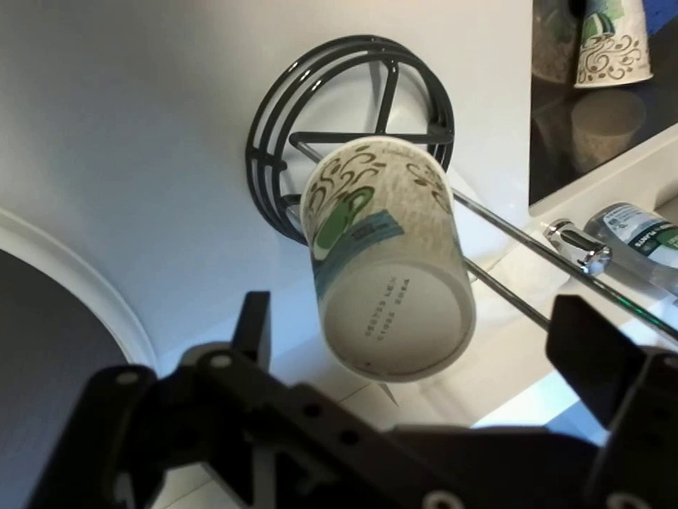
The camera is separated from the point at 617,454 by eight centimetres.
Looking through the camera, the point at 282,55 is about thirty-three centimetres away.
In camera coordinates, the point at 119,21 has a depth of twenty-eight centimetres.
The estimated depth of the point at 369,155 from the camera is twenty-seven centimetres.
